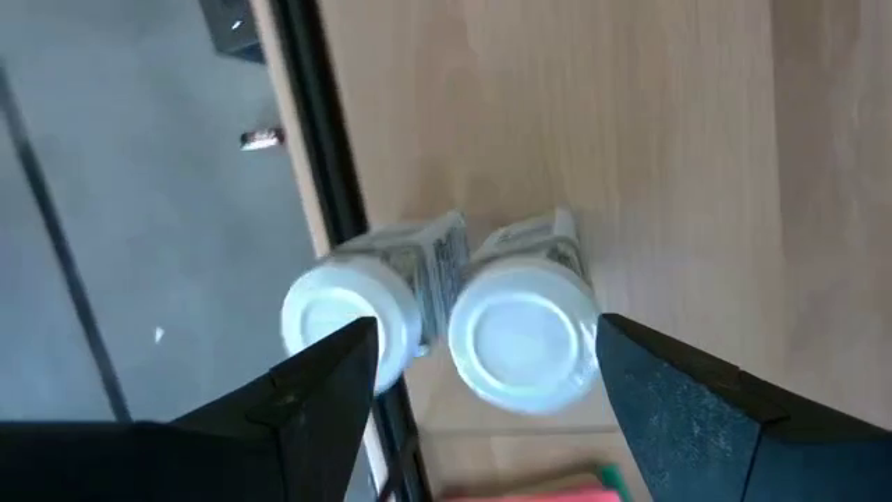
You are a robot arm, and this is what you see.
### How far left or right should I steer the arm to line up with the white-lidded jar at pixel (524, 313)?
right: 1.1 cm

### How far must I push the gripper forward so the fingertips line up with the white-lidded jar at pixel (524, 313)?
approx. 1.7 cm

